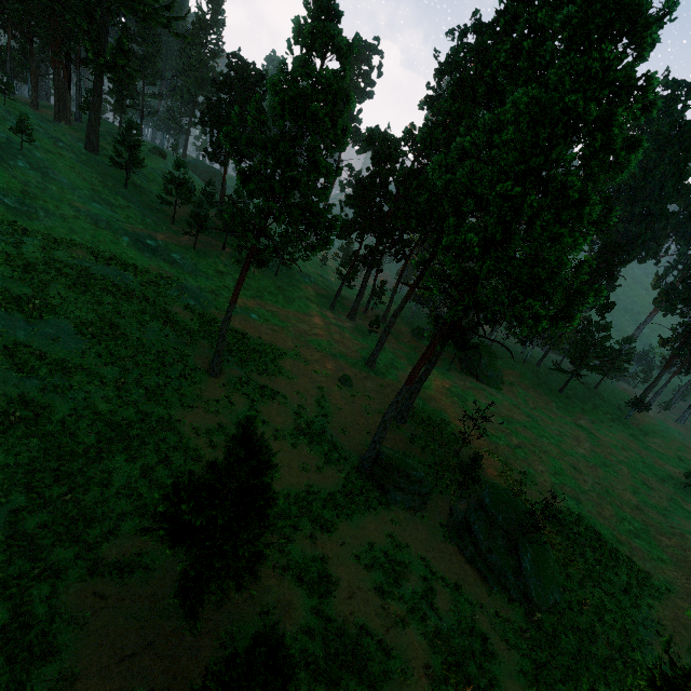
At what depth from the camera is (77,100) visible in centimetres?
6141

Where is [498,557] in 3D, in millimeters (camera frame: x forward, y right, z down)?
(21703, 9597, 13327)

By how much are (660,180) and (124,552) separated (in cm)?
9305

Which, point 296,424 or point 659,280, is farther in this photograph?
point 659,280

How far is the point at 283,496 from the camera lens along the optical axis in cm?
2089

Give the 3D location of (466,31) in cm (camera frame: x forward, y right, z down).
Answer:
(4453, 1566, -4043)

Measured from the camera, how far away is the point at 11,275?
23.0 m

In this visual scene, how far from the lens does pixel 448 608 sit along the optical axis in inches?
738

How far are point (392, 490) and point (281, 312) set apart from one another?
1056 inches

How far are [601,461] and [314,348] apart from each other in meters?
39.8

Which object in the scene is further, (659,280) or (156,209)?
(659,280)

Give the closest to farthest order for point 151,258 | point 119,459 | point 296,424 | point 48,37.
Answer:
point 119,459, point 296,424, point 151,258, point 48,37

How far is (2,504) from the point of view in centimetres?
1361

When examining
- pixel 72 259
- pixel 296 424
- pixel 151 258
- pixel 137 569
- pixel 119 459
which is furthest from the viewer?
pixel 151 258

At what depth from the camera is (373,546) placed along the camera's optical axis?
20.2 m

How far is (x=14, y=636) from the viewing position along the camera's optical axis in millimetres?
11117

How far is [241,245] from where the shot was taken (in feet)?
81.7

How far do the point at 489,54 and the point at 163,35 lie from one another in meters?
85.3

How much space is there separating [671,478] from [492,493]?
41.5m

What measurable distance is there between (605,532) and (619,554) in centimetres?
221

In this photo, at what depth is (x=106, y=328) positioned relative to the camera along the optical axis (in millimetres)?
24078

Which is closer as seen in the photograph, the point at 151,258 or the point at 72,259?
the point at 72,259

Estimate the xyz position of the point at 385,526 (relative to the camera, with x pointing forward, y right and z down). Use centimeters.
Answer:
(2200, 258, 1152)
